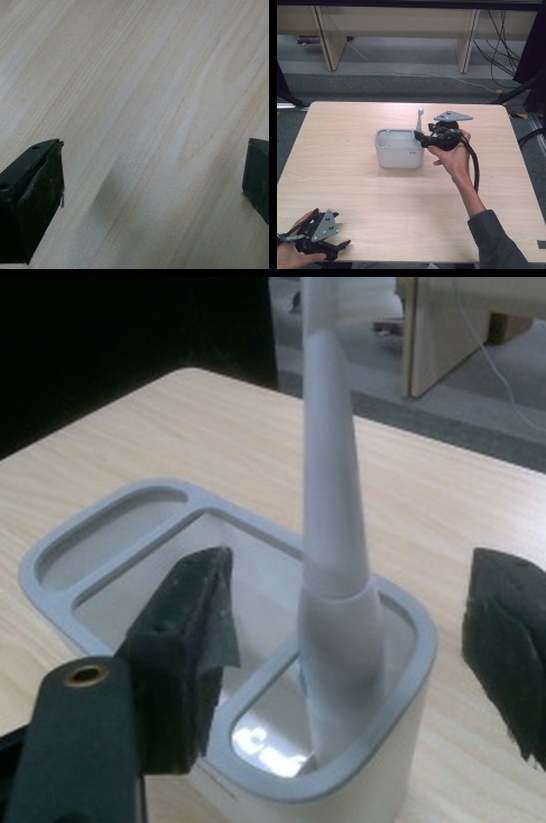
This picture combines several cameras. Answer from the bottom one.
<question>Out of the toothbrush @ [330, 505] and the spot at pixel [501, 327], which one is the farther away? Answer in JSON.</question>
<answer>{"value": "spot at pixel [501, 327]"}</answer>
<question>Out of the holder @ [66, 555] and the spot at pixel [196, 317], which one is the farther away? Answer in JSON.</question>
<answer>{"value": "spot at pixel [196, 317]"}</answer>
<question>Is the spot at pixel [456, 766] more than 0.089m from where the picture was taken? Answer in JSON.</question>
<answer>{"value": true}</answer>
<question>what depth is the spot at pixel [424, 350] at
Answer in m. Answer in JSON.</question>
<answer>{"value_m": 1.465}</answer>
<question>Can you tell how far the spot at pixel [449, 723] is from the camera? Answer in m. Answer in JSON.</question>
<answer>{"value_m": 0.234}</answer>
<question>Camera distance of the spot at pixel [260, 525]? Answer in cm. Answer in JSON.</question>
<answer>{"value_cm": 18.6}</answer>
